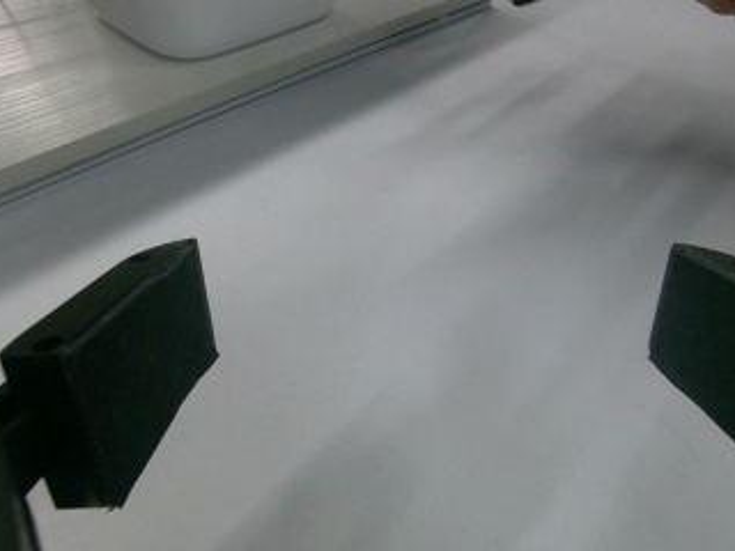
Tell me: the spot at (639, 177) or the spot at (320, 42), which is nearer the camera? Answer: The spot at (639, 177).
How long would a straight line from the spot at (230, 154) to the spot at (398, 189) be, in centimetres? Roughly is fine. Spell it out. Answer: Eight centimetres.
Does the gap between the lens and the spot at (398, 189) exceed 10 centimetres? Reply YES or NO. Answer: YES.
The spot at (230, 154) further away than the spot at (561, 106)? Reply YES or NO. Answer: NO.
